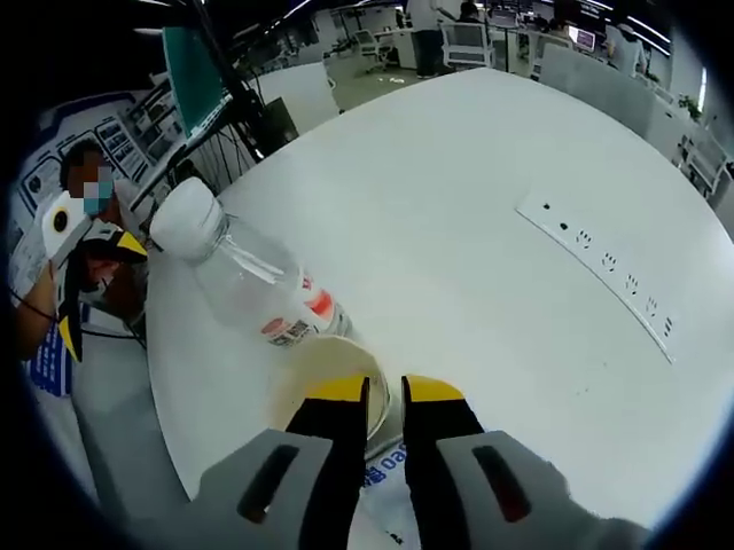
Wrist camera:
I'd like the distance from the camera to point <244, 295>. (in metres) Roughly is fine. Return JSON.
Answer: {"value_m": 0.10}
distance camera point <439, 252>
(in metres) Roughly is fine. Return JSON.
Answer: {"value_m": 0.23}
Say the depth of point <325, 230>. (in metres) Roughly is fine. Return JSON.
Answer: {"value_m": 0.28}
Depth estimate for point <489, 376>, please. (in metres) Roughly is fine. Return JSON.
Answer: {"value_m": 0.16}
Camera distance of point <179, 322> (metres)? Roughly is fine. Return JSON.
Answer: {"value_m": 0.27}
